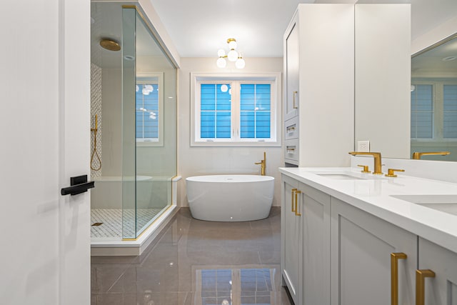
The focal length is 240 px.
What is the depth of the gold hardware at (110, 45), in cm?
249.8
